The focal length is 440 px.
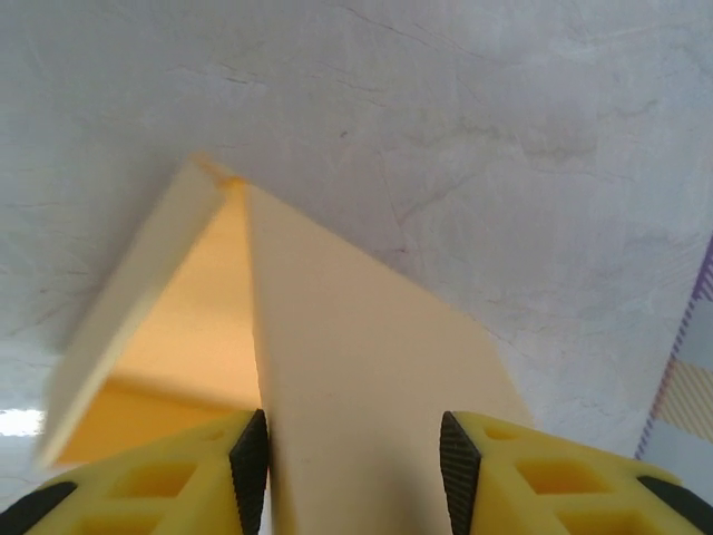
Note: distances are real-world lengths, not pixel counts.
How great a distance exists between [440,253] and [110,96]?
7.49 inches

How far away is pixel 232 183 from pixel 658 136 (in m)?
0.398

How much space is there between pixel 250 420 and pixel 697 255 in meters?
0.613

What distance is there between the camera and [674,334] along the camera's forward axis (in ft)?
1.747

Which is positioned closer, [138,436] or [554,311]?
[138,436]

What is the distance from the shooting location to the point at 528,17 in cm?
26.6

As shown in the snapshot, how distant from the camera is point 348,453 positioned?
0.098 meters

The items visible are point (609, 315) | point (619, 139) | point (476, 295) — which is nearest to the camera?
point (476, 295)

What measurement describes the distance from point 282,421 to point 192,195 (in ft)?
0.390

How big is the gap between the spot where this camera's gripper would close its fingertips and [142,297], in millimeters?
116

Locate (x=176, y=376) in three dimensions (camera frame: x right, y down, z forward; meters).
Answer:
(-0.077, 0.047, 0.192)

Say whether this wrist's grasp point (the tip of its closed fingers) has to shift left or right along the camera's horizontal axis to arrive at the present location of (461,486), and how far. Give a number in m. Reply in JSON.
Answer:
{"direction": "right", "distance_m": 0.019}

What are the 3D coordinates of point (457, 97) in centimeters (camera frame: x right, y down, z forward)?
(6.1, -9.8, 25.0)

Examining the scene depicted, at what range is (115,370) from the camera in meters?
0.178

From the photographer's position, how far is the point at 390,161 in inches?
9.20

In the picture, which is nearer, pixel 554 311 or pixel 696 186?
pixel 554 311

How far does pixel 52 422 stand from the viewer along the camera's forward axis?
0.164 meters

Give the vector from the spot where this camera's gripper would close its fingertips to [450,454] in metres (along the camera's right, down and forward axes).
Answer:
(0.019, 0.001, -0.008)

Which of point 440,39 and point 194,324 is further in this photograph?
point 440,39

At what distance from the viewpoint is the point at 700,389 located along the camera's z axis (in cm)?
57.0

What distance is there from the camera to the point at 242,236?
19.2 cm

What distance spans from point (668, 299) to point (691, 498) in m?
0.544

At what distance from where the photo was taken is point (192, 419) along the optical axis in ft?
0.642

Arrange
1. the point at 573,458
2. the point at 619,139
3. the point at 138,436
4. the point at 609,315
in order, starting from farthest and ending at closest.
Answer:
the point at 609,315 → the point at 619,139 → the point at 138,436 → the point at 573,458

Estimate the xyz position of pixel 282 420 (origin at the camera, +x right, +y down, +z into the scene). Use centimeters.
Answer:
(-1.5, 3.3, 9.4)

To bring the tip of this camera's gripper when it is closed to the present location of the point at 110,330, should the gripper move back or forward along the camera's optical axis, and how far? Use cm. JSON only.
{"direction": "forward", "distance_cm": 7.7}

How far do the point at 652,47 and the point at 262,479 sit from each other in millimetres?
434
